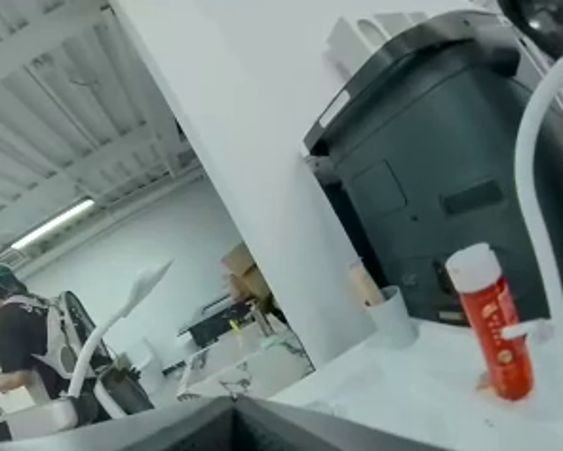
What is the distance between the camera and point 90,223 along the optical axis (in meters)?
3.62

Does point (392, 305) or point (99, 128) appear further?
point (99, 128)

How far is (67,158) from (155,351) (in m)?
2.81

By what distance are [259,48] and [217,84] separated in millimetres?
1289

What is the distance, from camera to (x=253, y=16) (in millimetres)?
1883

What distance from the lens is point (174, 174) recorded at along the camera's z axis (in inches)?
154.29

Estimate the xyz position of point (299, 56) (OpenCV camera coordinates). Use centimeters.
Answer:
(15.2, -118.0, 192.0)

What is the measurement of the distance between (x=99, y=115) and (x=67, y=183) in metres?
0.98

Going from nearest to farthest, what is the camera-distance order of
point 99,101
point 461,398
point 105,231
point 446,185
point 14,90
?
point 461,398, point 446,185, point 14,90, point 99,101, point 105,231

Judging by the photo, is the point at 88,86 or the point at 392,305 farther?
the point at 88,86

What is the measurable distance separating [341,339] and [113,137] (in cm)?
307.4

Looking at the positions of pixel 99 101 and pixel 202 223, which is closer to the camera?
pixel 99 101

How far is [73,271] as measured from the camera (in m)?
3.47

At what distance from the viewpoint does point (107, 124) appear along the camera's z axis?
2.50 m

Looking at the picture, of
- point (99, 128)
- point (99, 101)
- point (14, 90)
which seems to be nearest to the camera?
point (14, 90)

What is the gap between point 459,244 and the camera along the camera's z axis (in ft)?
1.86

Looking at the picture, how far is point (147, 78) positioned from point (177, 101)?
172.1 cm

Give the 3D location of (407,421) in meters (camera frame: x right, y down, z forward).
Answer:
(0.206, 0.292, 0.375)

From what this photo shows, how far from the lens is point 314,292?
0.79 m

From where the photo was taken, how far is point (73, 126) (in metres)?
2.19

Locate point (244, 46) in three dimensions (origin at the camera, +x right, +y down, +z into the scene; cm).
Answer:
(-21.3, -120.8, 180.4)

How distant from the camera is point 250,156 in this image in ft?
2.62

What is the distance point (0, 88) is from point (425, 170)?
95.89 inches
